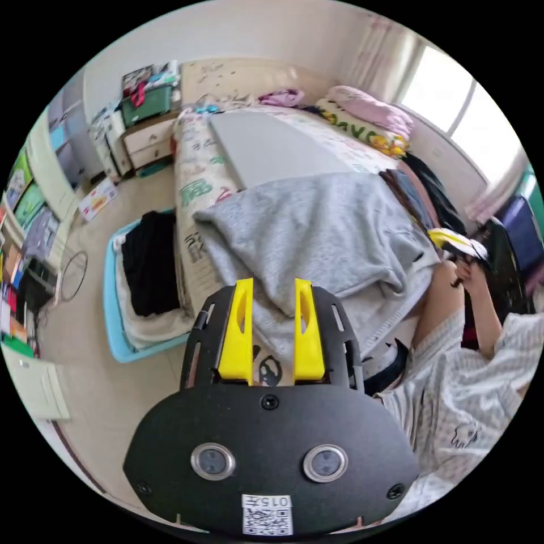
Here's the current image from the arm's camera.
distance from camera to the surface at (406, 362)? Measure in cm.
38.2cm
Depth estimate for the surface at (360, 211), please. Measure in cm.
33.5cm
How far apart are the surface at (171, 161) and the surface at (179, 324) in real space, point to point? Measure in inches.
59.3in
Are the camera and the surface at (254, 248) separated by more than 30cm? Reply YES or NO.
NO
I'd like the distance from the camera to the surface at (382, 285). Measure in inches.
10.2in
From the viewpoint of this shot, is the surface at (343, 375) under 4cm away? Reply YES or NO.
NO
